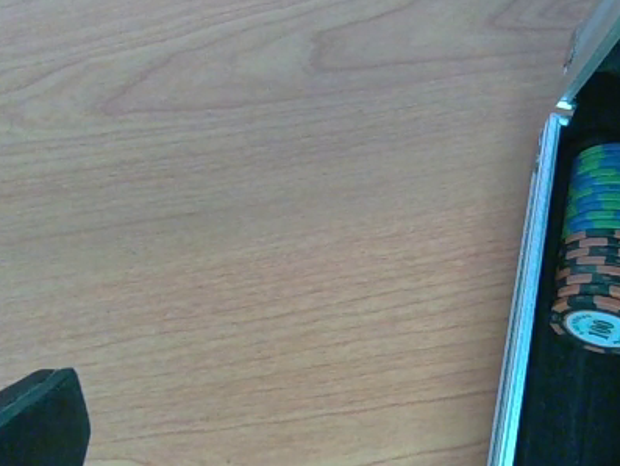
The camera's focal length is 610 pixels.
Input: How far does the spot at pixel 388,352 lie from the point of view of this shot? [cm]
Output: 25.9 centimetres.
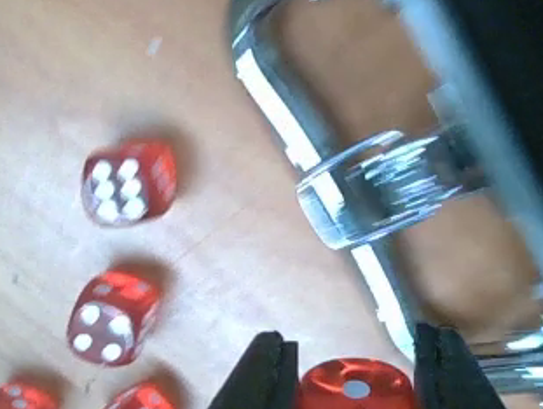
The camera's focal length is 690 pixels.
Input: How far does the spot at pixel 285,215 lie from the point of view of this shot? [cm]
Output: 16.6 centimetres.
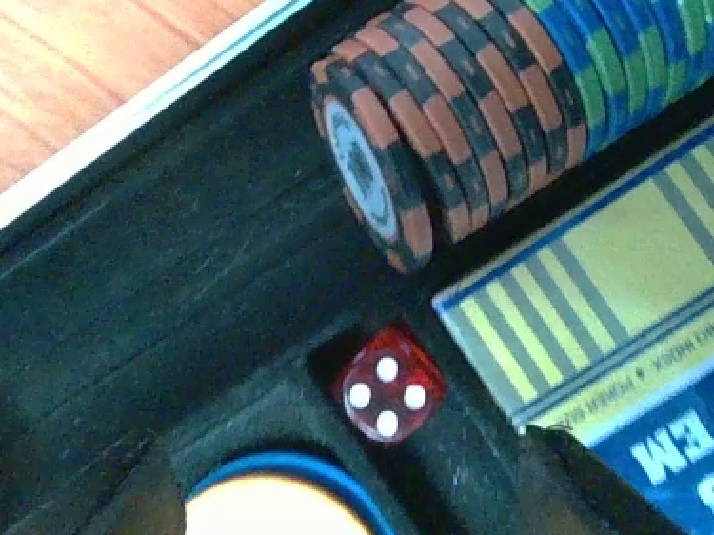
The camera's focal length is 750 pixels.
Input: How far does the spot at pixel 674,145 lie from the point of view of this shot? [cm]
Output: 12.5 centimetres.
